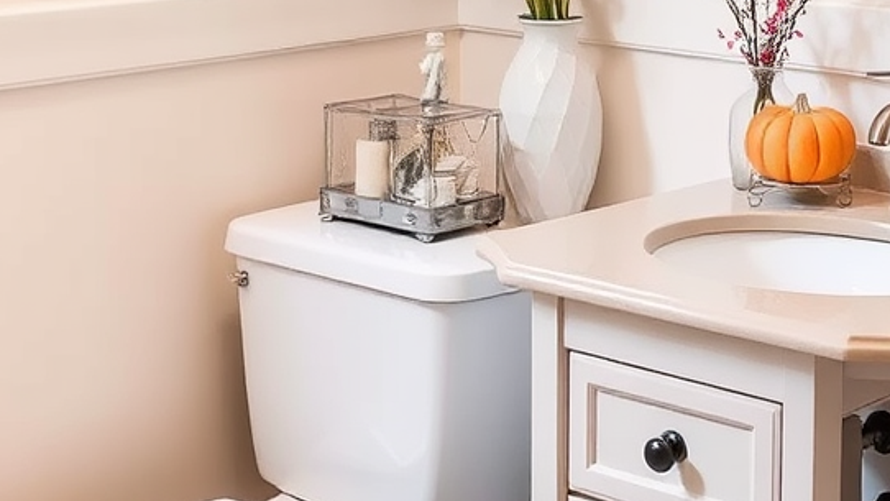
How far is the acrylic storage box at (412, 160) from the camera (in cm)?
244.5
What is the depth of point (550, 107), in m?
2.56
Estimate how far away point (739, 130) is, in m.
2.35
